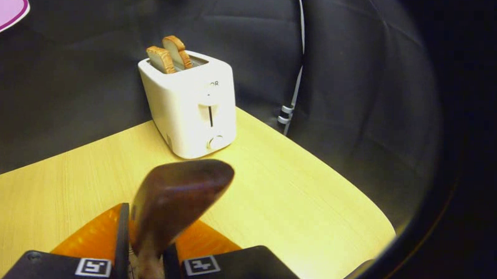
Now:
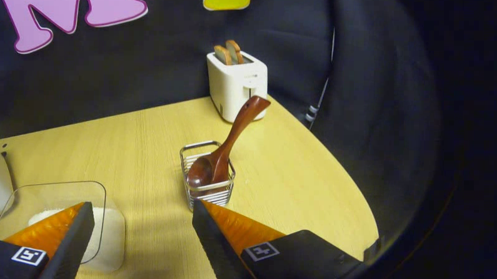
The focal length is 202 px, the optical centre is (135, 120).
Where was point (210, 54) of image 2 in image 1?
[142, 61]
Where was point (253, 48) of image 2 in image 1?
[206, 44]
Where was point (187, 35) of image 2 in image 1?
[106, 39]
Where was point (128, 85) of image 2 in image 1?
[32, 123]
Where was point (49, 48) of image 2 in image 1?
out of view
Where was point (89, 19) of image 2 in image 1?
out of view
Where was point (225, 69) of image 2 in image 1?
[164, 80]
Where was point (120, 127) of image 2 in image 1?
[36, 182]
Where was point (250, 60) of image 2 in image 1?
[203, 61]
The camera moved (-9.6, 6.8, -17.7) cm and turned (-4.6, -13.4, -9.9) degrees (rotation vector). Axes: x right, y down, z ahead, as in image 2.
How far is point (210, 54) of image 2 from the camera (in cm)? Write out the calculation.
Match in image 1: (142, 61)
Lens distortion: too large to triangulate
Estimated depth: about 54.5 cm
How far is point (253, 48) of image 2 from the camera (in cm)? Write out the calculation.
Match in image 1: (206, 44)
Lens distortion: too large to triangulate
Estimated depth: about 51.8 cm
